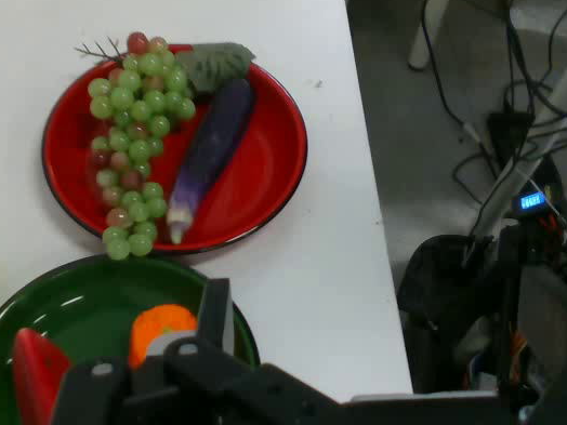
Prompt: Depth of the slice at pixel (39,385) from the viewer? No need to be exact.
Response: 17 inches

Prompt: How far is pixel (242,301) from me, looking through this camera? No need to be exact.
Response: 22 inches

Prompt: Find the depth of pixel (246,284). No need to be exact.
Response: 22 inches

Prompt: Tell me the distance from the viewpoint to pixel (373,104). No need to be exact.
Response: 60 inches

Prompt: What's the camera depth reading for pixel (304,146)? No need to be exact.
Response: 24 inches

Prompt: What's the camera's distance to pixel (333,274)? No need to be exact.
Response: 23 inches

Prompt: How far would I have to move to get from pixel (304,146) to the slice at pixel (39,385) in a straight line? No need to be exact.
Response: 12 inches

